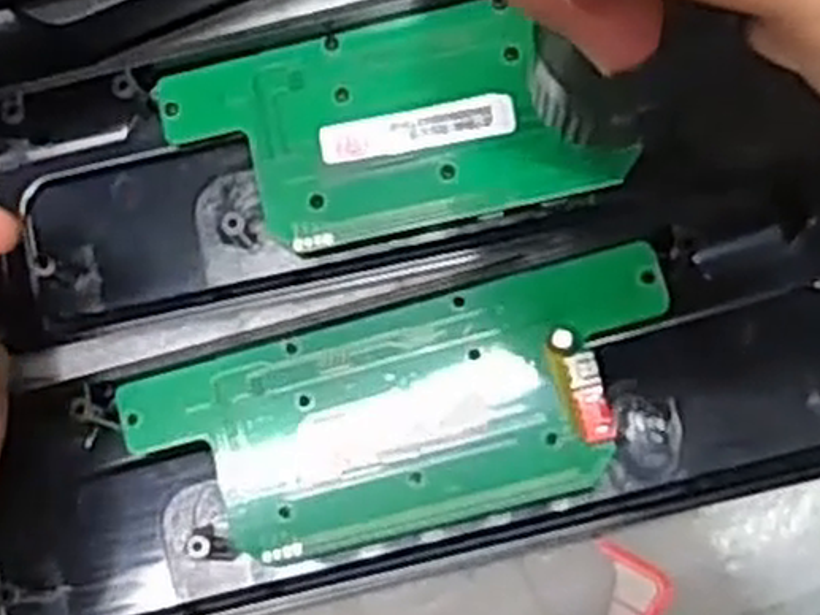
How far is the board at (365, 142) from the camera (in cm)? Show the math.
Endpoints: (154, 90), (637, 158)
Physical size ≈ 12.6 cm
Apparent size = sqrt((637 - 154)^2 + (158 - 90)^2) = 488 px
Focal length ≈ 1190 px
Distance from the camera = focal length * physical size / apparent size = 1190 * 12.6 / 488 = 30.7 cm
